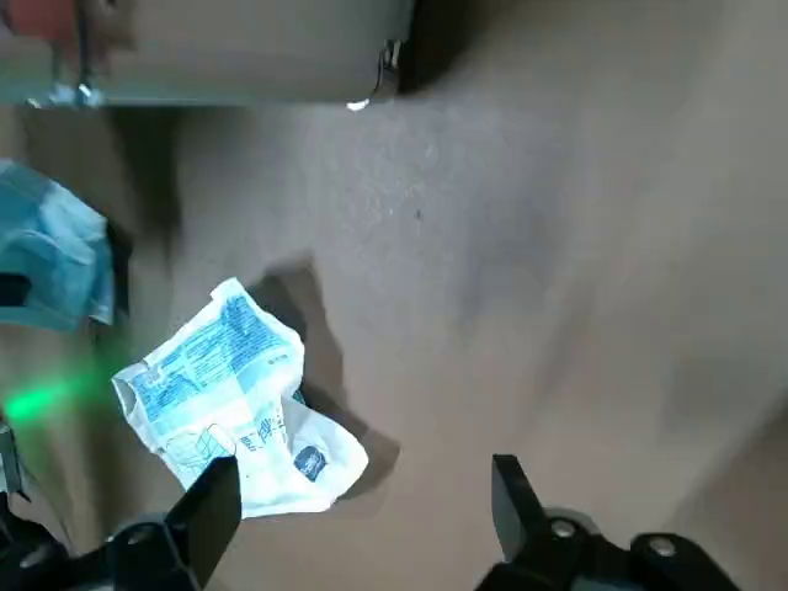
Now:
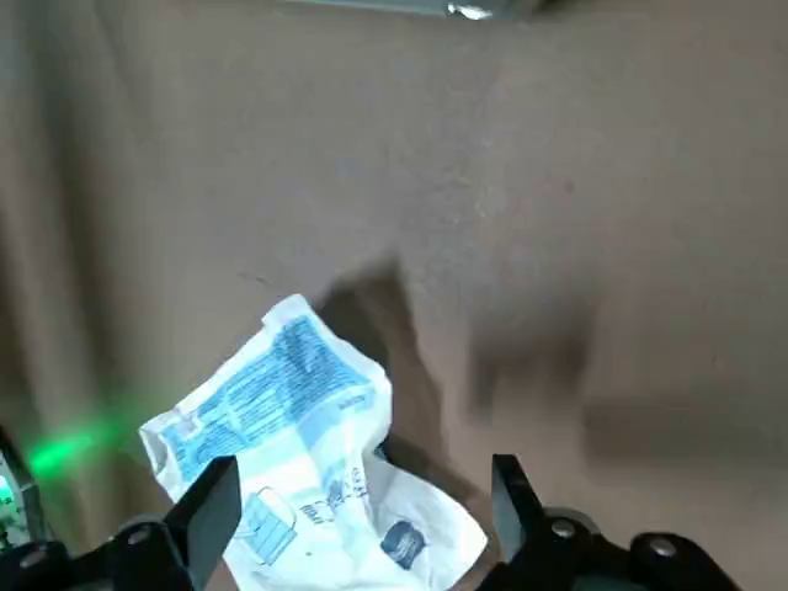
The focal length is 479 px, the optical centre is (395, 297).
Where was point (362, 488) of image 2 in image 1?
[281, 421]
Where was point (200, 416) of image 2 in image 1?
[163, 367]
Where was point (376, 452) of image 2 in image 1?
[294, 396]
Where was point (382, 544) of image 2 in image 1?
[295, 463]
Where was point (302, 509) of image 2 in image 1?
[240, 439]
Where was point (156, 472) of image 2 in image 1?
[126, 413]
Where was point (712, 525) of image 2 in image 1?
[506, 448]
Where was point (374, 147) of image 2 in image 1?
[295, 171]
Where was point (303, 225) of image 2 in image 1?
[245, 222]
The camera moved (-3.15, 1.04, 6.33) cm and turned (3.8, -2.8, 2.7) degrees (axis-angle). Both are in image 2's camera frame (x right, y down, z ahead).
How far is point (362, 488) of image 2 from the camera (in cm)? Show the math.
Match in image 1: (281, 421)
Lens distortion: small
Without the rotation = (281, 421) rotated by (-3.8, 2.8, -2.7) degrees = (310, 459)
Parallax in x = 310 − 362 = -52 px
Pixels from centre = 310 − 395 = -85 px
Depth = (focal length × move right − pixels from centre × move ahead) ÷ parallax = (479 × (-3.15) − (-85) × 6.33) ÷ (-52) = (-1508.85 − (-538.05)) ÷ (-52) = -970.8 ÷ (-52) = 18.7 cm
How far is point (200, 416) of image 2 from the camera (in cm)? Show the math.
Match in image 1: (163, 367)
Lens distortion: small
Without the rotation = (163, 367) rotated by (-3.8, 2.8, -2.7) degrees = (193, 408)
Parallax in y = 408 − 416 = -8 px, too small to triangulate
Depth ≈ 26.4 cm
